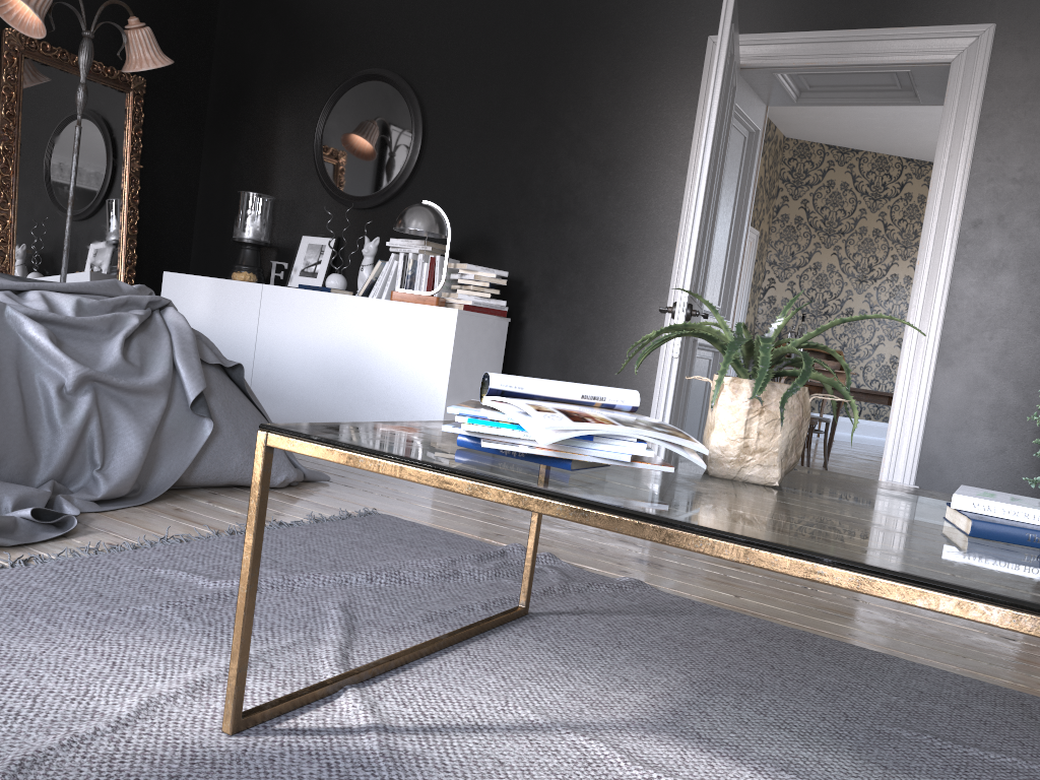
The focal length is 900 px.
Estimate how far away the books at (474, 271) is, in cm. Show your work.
Opposite edges: (448, 266), (508, 276)
True span ≈ 35.6 cm
Apparent span = √((508 − 448)² + (276 − 266)²) = 61 px
Depth = focal length × true span / apparent span = 900 × 35.6 / 61 = 525.2 cm
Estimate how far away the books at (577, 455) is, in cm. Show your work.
Opposite edges: (480, 442), (674, 468)
True span ≈ 34.6 cm
Apparent span = √((674 − 480)² + (468 − 442)²) = 196 px
Depth = focal length × true span / apparent span = 900 × 34.6 / 196 = 158.9 cm
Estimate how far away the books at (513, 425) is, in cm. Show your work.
Opposite edges: (447, 407), (603, 412)
True span ≈ 28.1 cm
Apparent span = √((603 − 447)² + (412 − 407)²) = 156 px
Depth = focal length × true span / apparent span = 900 × 28.1 / 156 = 162.1 cm
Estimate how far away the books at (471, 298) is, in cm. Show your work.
Opposite edges: (445, 294), (507, 303)
True span ≈ 36.8 cm
Apparent span = √((507 − 445)² + (303 − 294)²) = 63 px
Depth = focal length × true span / apparent span = 900 × 36.8 / 63 = 525.7 cm
